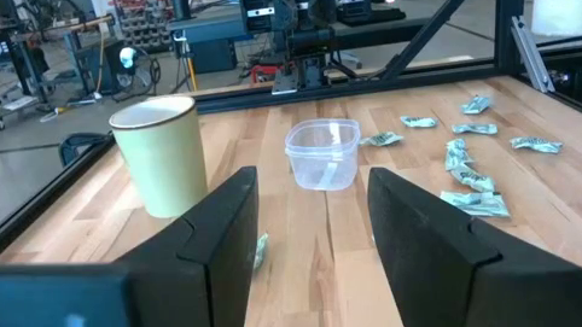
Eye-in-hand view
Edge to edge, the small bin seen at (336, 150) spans 7.5 centimetres.
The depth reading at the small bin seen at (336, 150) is 42.3 centimetres.
